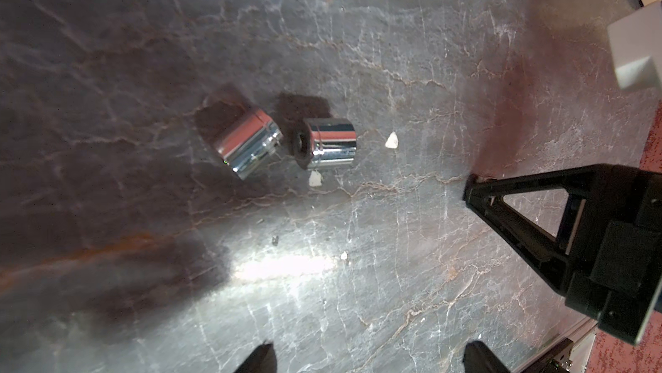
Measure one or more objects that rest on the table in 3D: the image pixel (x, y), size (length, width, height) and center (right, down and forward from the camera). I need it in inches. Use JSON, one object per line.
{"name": "silver metal socket", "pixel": [318, 143], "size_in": [0.8, 0.7, 0.8], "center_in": [-0.1, -0.7, 4.7]}

